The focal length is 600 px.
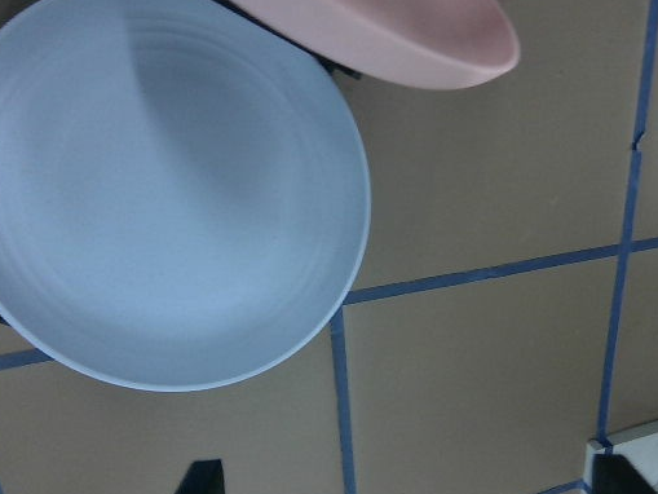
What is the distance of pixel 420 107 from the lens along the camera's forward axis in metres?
0.38

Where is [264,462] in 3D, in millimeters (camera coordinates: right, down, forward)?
(-47, 159, 441)

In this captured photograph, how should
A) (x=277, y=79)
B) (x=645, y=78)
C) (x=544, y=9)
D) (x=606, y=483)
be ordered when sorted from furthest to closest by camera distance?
(x=645, y=78)
(x=544, y=9)
(x=277, y=79)
(x=606, y=483)

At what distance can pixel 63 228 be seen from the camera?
1.054ft

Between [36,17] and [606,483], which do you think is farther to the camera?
[36,17]

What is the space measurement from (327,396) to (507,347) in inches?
5.88

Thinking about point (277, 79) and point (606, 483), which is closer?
point (606, 483)

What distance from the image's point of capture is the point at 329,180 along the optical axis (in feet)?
1.12

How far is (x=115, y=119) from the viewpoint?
31.8 cm

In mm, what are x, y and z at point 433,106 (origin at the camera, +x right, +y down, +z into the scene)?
(67, -90, 384)

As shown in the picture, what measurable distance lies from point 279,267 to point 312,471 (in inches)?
7.48

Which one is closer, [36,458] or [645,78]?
[36,458]

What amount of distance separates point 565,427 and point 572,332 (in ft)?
0.32

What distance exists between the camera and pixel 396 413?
461mm

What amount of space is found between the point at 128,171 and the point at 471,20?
0.634 ft

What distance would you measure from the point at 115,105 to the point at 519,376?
36.2cm

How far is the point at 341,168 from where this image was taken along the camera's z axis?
0.34 m

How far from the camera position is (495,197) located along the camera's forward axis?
42.0 cm

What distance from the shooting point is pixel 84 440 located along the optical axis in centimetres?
39.5

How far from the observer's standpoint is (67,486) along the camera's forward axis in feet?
1.32

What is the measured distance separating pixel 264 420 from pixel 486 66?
302 millimetres

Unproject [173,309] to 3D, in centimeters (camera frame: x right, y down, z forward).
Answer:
(-8.9, 3.6, 34.7)

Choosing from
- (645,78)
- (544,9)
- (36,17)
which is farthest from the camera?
(645,78)
